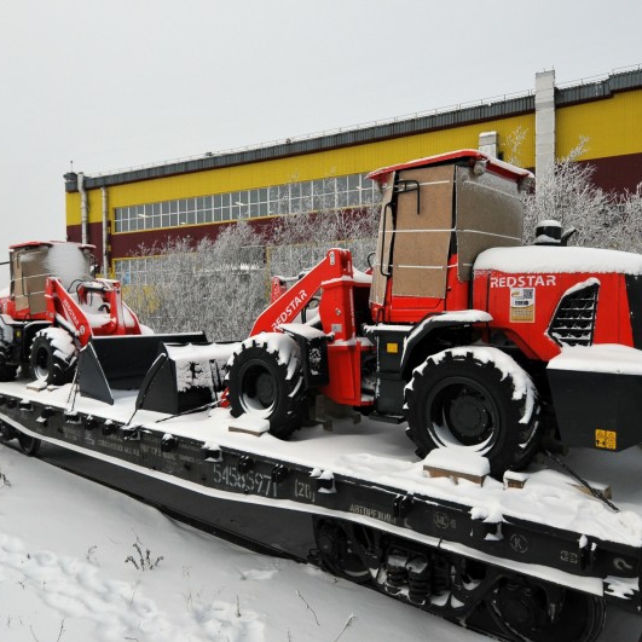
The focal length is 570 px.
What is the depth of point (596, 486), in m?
3.54
